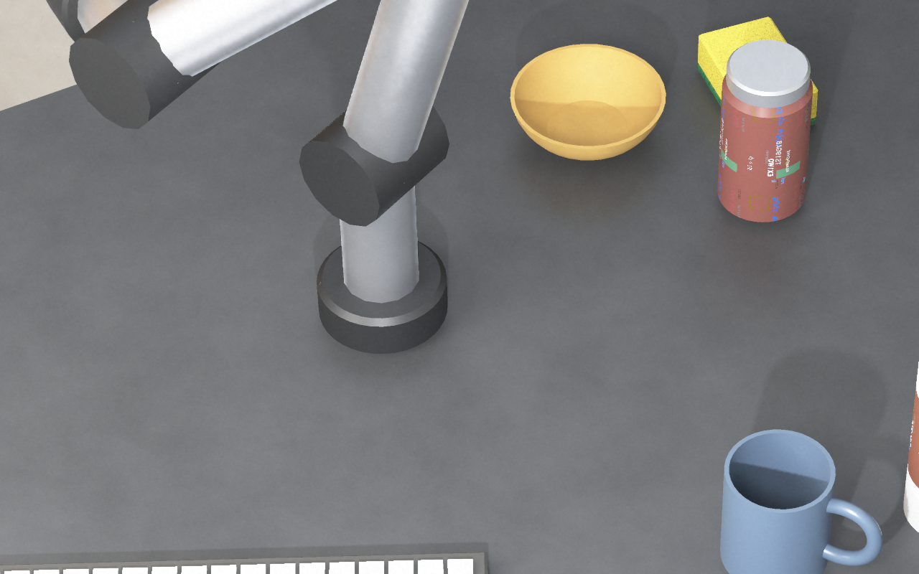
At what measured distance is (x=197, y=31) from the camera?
2.075m

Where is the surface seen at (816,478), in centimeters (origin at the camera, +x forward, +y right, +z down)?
(216.0, 22.9, 12.3)

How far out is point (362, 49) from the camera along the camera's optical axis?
253.6 centimetres

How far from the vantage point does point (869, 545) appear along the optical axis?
6.979 feet

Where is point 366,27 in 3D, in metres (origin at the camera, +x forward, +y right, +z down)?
(2.553, -0.071, -0.197)

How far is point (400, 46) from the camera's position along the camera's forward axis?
2.102 meters

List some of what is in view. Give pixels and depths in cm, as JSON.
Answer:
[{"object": "mug", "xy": [785, 508], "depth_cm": 220.0}]

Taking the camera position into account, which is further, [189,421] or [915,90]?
[915,90]

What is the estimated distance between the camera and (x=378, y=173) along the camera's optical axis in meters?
2.194

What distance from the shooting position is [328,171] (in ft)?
7.268

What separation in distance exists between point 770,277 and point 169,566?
19.06 inches

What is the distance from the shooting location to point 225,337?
7.642 feet

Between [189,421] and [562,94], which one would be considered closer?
[189,421]

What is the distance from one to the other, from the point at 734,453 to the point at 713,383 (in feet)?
0.510

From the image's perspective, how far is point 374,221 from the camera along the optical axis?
224.5 cm

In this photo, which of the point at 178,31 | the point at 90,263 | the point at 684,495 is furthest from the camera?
the point at 90,263

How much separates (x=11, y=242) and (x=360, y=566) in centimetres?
40.9

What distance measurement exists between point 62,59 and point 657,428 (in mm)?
1616
